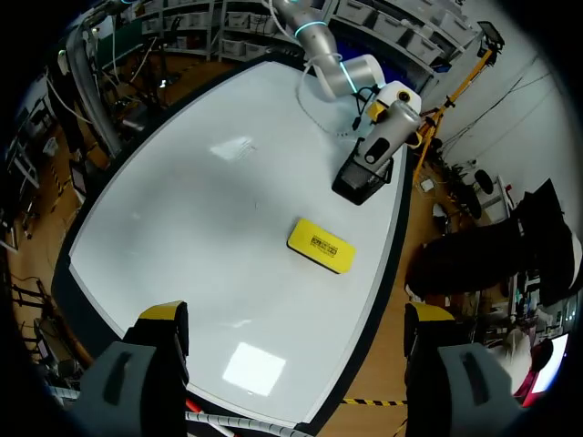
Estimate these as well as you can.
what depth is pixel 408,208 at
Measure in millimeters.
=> I'd say 419mm.
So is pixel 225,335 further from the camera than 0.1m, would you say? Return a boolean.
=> True
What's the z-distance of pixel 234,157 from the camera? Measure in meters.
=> Pixel 234,157 sits about 0.346m away.
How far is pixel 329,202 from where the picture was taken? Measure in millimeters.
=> About 362mm from the camera.
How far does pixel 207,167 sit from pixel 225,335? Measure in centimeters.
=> It's about 29.5cm.
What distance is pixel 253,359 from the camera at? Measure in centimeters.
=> It's roughly 23.6cm from the lens.
